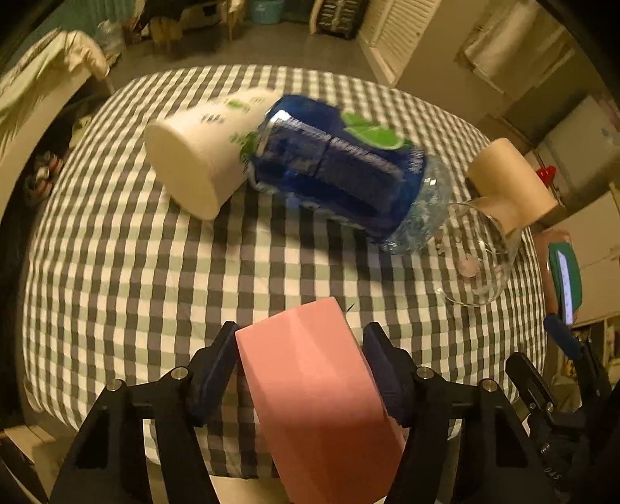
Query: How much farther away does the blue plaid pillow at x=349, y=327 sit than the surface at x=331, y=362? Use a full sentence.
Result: I'd need a view that shows the blue plaid pillow, and this one doesn't.
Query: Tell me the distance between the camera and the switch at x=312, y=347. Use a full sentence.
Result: I'd need a view that shows the switch, and this one doesn't.
